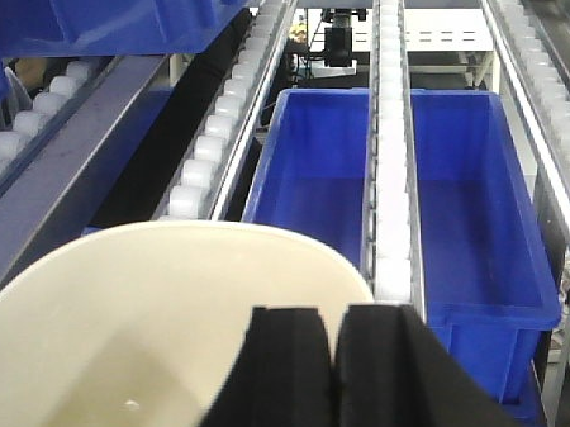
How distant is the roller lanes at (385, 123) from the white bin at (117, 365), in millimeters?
331 millimeters

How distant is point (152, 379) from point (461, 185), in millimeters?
794 millimeters

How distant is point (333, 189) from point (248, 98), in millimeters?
448 millimeters

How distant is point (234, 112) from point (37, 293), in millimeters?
353 millimeters

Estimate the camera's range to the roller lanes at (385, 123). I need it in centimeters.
52.2 centimeters

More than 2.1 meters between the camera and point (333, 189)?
No

